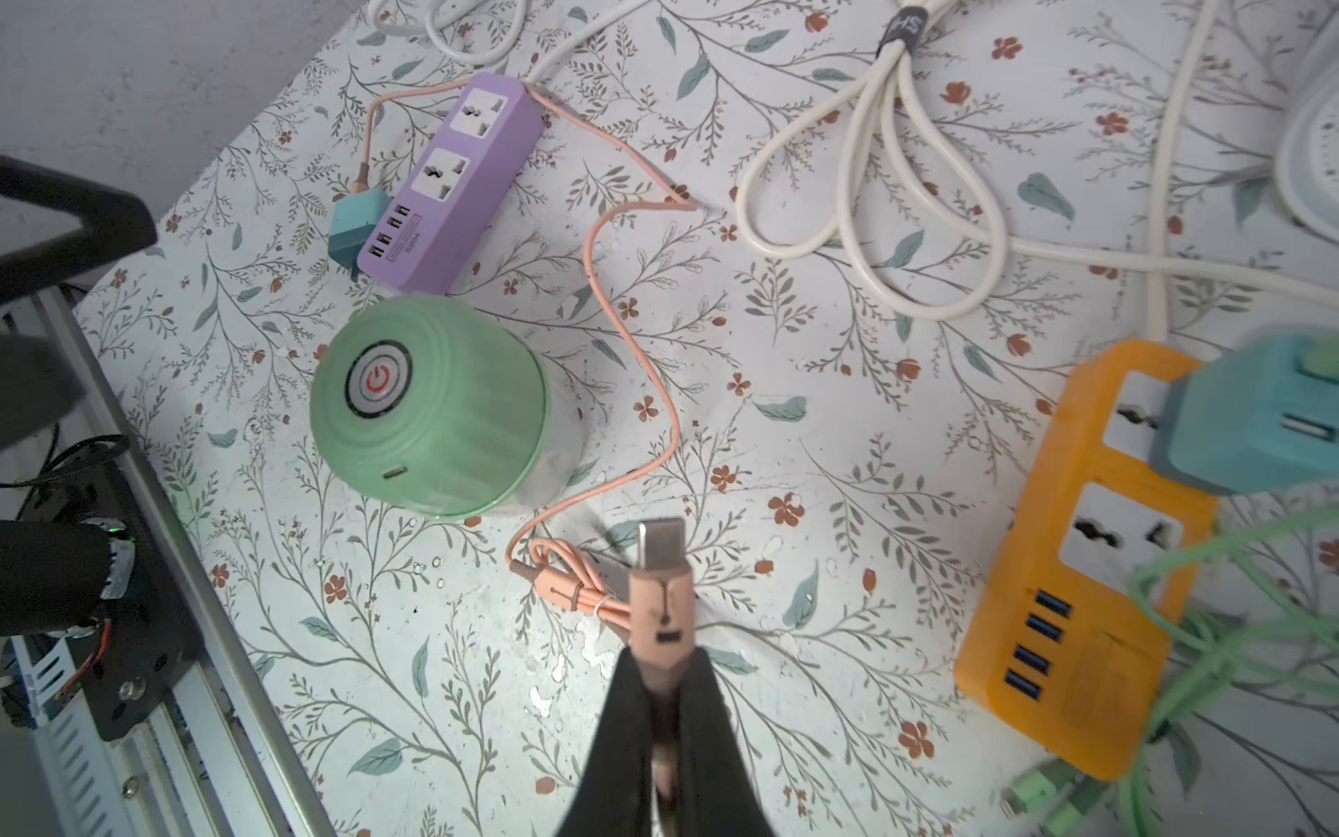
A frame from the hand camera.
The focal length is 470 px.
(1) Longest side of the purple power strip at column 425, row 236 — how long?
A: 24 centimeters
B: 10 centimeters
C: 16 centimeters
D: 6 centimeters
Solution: C
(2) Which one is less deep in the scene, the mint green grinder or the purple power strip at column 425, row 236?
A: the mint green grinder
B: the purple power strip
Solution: A
